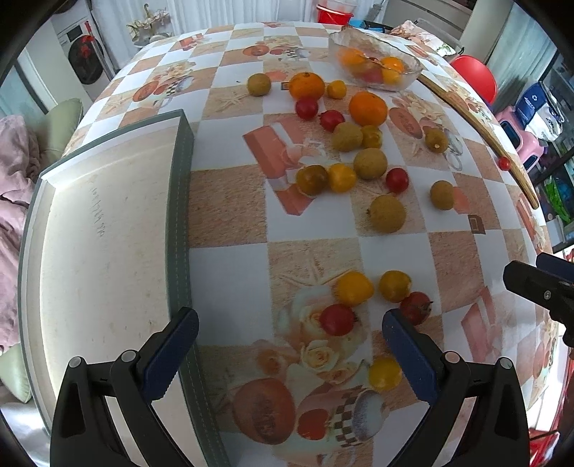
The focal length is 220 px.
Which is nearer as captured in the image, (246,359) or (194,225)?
(246,359)

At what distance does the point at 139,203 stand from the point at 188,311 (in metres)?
0.111

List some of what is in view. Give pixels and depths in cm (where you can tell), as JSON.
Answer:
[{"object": "grey-rimmed white tray", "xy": [179, 200], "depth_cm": 13.6}, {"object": "glass bowl", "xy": [409, 77]}]

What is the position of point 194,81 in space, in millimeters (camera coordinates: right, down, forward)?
(-121, -210, 208)

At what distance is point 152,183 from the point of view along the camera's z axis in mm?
155

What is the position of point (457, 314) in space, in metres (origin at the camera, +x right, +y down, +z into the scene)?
(0.136, 0.056, 0.135)

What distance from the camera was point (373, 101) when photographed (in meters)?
0.161

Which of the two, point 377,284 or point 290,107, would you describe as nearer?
point 377,284

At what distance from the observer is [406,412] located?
0.111 meters

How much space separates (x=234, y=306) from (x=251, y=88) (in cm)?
20.4

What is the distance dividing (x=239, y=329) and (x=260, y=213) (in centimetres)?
7.9

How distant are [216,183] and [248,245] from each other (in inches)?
2.27

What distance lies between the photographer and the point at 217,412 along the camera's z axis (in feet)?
0.362

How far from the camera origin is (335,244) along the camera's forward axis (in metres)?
0.149

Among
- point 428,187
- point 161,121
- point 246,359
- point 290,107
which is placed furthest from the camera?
point 290,107

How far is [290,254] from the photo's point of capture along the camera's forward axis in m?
0.145

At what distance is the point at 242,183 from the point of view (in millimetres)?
160

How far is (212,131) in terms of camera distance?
0.178m
